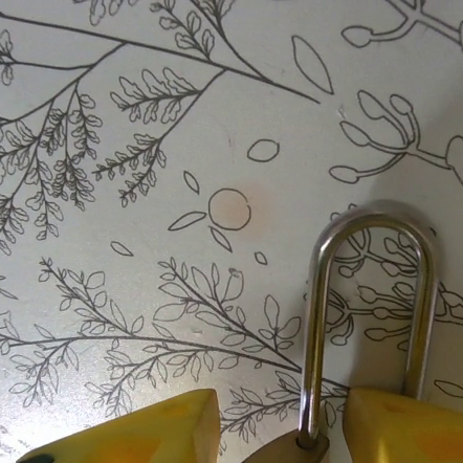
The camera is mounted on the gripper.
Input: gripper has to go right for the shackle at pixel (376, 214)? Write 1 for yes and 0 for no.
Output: 1
